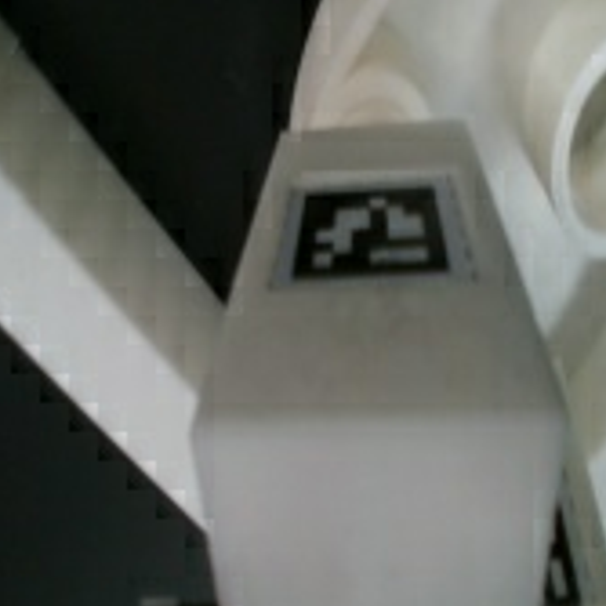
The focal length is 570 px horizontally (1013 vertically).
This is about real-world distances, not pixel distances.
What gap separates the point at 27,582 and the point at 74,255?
10.6 cm

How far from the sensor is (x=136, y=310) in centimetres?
14.6

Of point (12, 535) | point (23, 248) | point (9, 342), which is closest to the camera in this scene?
point (23, 248)

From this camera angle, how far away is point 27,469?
0.194 meters

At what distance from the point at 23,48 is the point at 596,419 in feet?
0.537

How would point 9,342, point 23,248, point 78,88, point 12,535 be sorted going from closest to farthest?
1. point 23,248
2. point 78,88
3. point 9,342
4. point 12,535

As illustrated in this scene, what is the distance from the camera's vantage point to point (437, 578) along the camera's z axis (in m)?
0.057

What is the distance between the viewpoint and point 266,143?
16.1 cm

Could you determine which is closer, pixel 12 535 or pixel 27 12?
pixel 27 12

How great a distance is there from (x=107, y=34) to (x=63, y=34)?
0.42 inches

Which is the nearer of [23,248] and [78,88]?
[23,248]

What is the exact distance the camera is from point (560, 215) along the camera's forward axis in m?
0.135

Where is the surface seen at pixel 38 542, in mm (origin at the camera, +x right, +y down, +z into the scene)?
(-92, 47, 204)

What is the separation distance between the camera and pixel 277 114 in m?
0.158

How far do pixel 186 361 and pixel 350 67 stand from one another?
63 millimetres

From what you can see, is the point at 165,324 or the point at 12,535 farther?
the point at 12,535

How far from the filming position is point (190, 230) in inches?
6.65

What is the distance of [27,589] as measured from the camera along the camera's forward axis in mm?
211

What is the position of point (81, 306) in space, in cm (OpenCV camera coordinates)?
(-5.2, 0.1, 14.0)

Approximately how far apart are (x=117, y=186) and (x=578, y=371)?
0.137 m

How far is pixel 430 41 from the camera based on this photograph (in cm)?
14.4

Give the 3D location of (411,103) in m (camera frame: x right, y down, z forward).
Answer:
(0.025, -0.026, 0.130)
